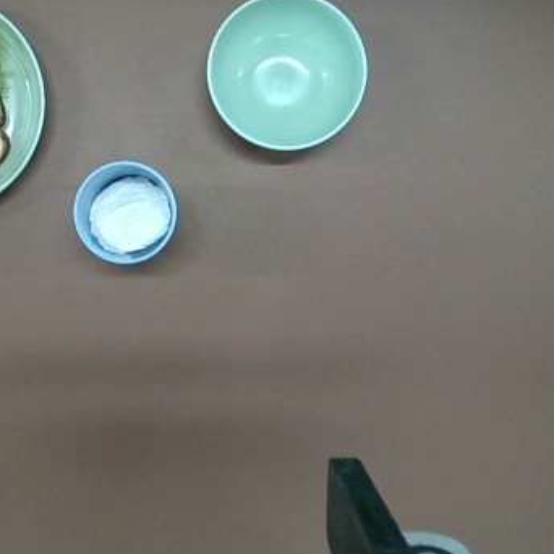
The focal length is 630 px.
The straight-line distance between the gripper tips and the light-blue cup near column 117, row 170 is 37cm.
